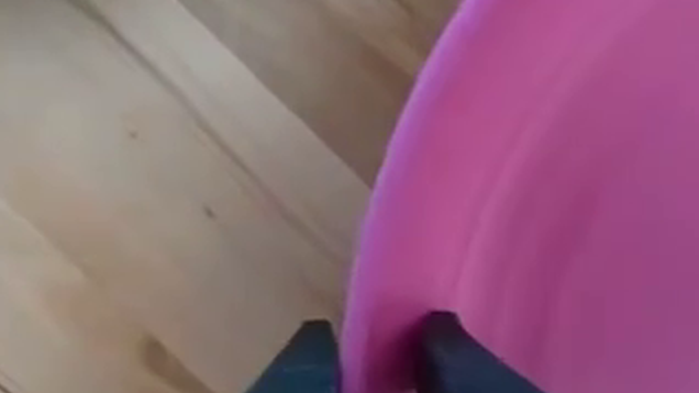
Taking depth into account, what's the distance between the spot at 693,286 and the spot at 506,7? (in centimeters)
Roughly 5.4 cm
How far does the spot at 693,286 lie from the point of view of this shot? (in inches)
Roughly 4.4 in
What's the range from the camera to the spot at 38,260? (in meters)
Roughly 0.118 m
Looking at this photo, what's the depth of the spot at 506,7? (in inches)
Roughly 3.7 in
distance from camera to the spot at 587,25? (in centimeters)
Roughly 10.2 cm
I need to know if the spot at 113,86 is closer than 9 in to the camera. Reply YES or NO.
YES
